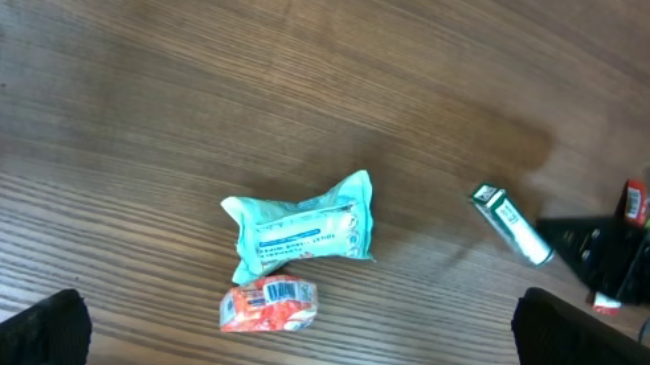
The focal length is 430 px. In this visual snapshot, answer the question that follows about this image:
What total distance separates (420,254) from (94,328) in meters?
0.293

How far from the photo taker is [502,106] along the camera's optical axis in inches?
16.87

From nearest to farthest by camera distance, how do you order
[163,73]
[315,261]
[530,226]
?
[163,73], [315,261], [530,226]

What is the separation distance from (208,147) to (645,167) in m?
0.488

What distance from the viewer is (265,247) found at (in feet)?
1.087

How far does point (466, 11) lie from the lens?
0.399 m

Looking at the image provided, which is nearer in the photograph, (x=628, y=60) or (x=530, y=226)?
(x=530, y=226)

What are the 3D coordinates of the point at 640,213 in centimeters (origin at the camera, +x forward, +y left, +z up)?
(50.6, -36.0, -3.5)

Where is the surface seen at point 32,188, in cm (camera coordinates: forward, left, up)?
(30.8, 21.7, -0.5)

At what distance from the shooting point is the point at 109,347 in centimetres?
34.4

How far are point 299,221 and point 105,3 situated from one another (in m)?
0.219

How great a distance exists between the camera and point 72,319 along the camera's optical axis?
88 millimetres

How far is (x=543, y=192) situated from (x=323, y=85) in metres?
0.267

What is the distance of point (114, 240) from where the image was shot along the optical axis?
0.332 m

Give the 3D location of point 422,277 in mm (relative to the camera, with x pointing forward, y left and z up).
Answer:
(429, -95, -92)

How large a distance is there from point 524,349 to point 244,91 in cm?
29.5

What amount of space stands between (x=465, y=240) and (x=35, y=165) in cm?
38.5

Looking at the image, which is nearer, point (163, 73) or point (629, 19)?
point (163, 73)

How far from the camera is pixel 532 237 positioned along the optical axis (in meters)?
0.424

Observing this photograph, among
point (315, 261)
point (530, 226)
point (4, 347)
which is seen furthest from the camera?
point (530, 226)

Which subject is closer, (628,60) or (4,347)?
(4,347)

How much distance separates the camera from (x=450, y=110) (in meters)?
0.410

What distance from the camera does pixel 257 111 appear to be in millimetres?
352
